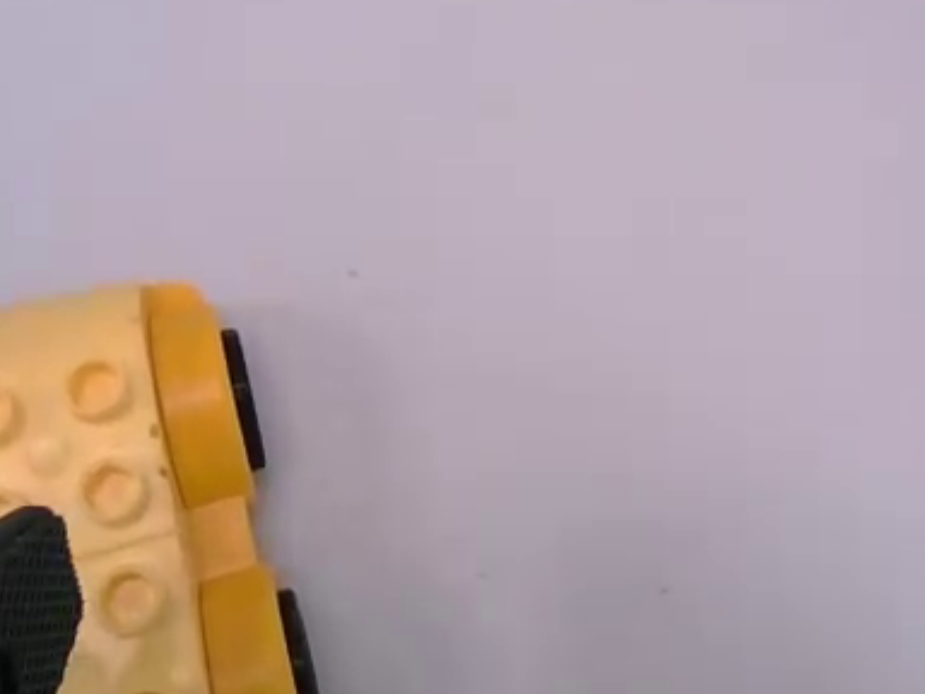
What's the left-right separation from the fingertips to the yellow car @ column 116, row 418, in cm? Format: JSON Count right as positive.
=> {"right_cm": -6.2}
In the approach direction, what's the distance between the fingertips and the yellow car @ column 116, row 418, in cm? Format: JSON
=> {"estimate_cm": 4.5}
